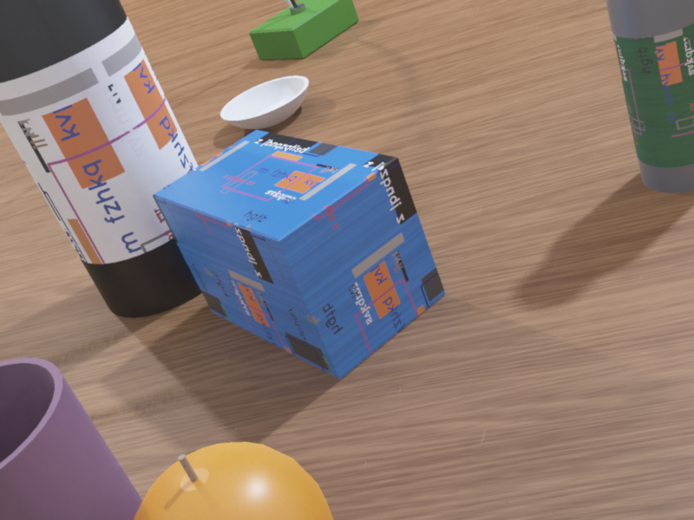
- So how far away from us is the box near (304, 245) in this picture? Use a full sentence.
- Relative to the camera, the box near (304, 245) sits at a depth of 39.1 cm.
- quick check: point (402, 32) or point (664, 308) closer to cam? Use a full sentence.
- Comparing point (402, 32) and point (664, 308), the smaller distance from the camera belongs to point (664, 308).
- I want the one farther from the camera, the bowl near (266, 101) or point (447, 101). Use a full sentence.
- Measured from the camera, the farther of the bowl near (266, 101) and point (447, 101) is the bowl near (266, 101).
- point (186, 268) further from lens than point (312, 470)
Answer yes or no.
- Yes
